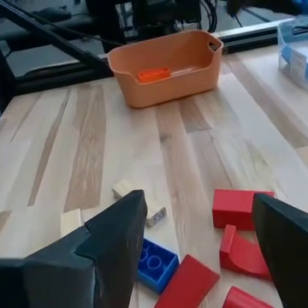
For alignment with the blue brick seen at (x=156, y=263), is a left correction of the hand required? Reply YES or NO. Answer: YES
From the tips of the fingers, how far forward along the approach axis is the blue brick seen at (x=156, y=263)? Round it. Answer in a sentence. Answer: Along the gripper's pointing direction, the blue brick seen at (x=156, y=263) lies ahead of the fingertips by 4 inches.
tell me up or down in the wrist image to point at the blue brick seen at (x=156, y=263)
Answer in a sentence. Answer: To face the blue brick seen at (x=156, y=263) head-on, the arm should shift in its camera frame down.
